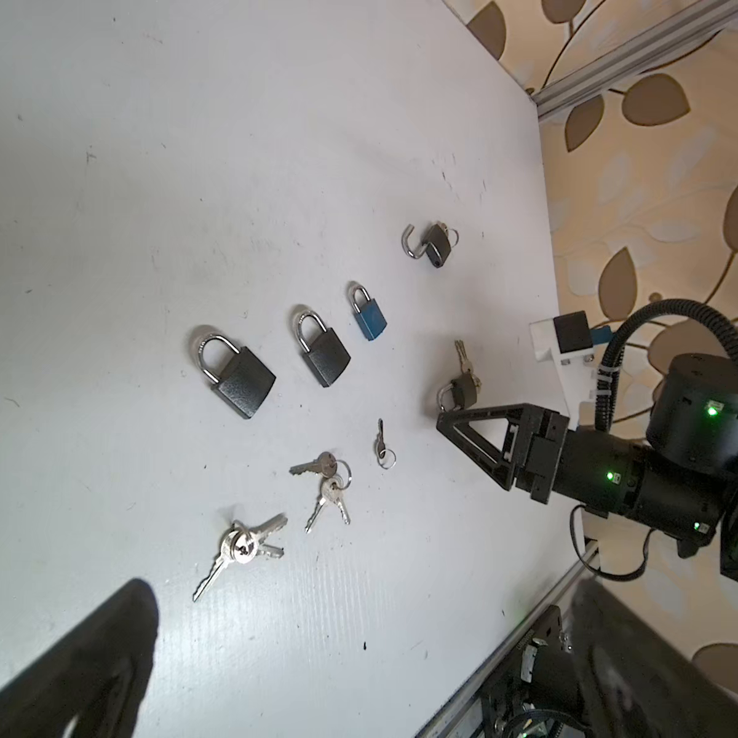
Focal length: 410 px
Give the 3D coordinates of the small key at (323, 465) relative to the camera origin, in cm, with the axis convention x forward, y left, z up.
(29.6, 3.0, -6.5)
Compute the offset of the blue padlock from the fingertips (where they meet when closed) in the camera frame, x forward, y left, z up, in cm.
(24.1, -0.3, 9.1)
